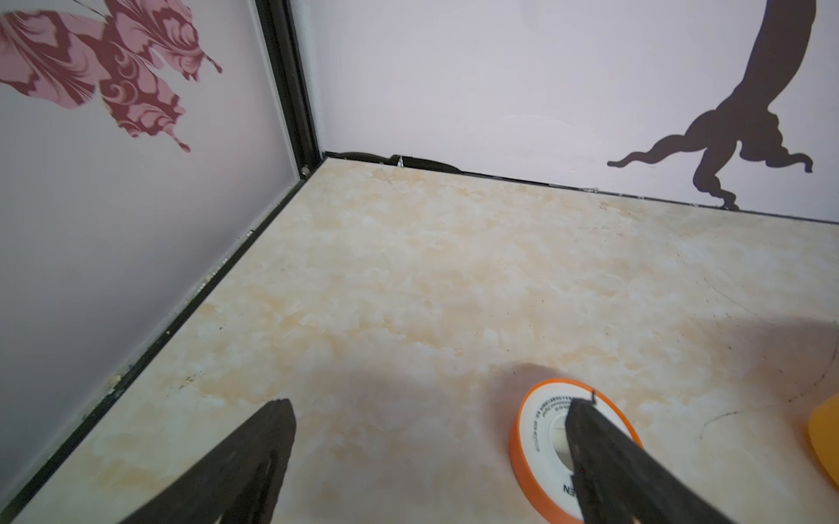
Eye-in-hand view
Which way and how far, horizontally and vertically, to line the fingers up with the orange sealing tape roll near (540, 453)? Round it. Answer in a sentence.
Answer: Jog 0.07 metres right and 0.08 metres down.
